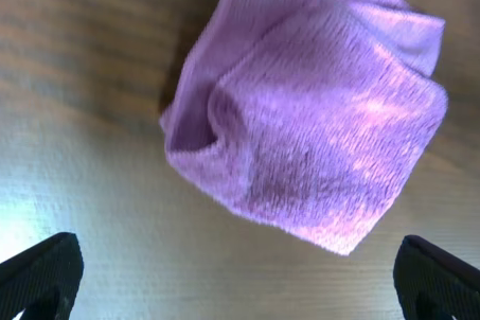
Prompt: Determine whether the cloth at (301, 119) is positioned to the right of the gripper in the frame.
Response: Yes

Prompt: What is the projected distance from the fingertips to the cloth along the approach direction? (Unit: cm)
Response: 10.2

